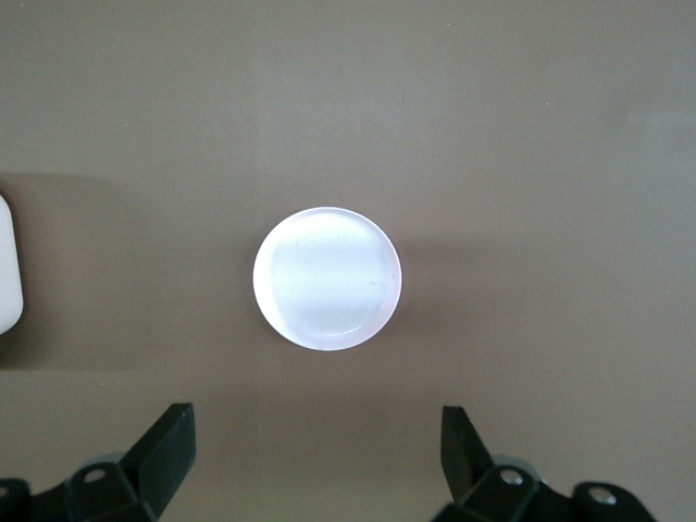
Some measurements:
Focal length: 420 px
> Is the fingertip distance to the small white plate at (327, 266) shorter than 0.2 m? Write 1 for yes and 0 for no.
0
